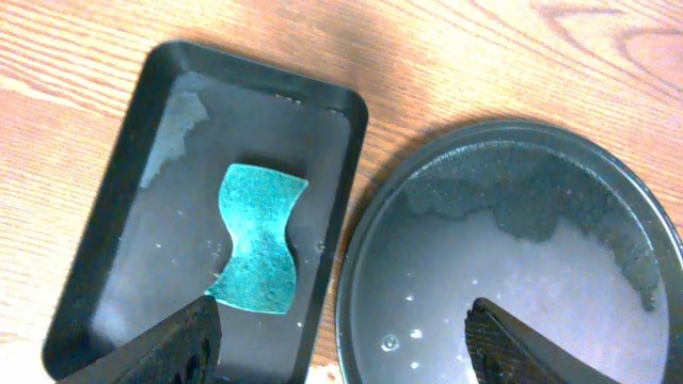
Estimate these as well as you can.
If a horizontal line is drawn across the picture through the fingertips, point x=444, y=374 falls below it.
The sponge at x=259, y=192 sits 20cm from the gripper's fingertips.
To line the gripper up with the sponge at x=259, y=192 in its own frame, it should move 7cm left and 5cm down.
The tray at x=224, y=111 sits 27cm from the gripper's fingertips.
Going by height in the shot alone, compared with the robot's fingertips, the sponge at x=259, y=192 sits higher.
